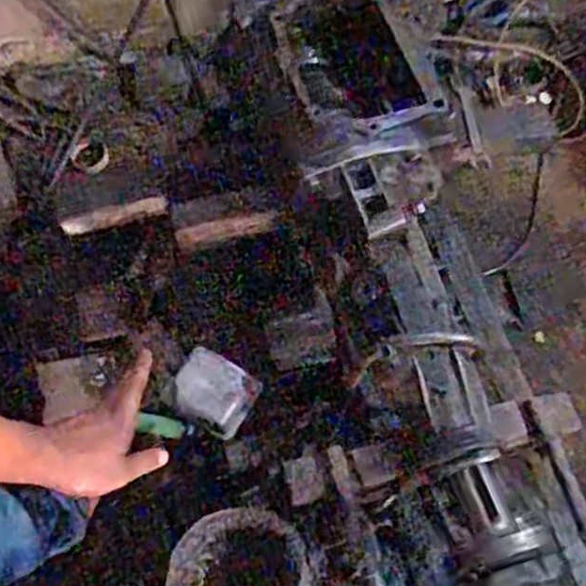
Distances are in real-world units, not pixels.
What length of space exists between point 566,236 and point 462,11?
621 mm

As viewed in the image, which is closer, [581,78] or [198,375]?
[198,375]

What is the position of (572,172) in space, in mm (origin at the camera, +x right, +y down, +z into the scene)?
(631, -271, 1721)

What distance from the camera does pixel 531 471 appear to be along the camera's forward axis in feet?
2.435

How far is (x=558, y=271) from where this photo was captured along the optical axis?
1675 mm

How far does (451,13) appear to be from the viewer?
1.871m

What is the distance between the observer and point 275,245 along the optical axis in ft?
2.860

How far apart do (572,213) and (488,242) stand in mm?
190

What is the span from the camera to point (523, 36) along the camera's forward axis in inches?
70.86

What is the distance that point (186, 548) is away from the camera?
68.6cm

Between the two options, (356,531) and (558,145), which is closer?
(356,531)

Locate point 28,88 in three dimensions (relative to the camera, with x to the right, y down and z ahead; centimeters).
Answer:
(-57.8, -44.5, 164.9)

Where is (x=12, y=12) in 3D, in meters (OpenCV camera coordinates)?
(-0.604, -0.603, 1.630)

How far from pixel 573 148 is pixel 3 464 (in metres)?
1.539

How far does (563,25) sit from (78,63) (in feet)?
3.737

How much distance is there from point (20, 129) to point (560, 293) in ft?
4.009

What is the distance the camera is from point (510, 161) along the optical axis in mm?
1761

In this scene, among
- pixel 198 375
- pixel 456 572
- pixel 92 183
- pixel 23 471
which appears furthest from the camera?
pixel 92 183

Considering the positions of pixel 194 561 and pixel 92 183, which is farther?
pixel 92 183

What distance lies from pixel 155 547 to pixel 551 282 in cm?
123.0

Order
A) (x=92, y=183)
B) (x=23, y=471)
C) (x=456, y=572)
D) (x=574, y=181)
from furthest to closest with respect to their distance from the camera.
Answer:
(x=574, y=181) > (x=92, y=183) > (x=456, y=572) > (x=23, y=471)

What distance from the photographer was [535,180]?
5.726 feet

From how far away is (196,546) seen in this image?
68.6 cm
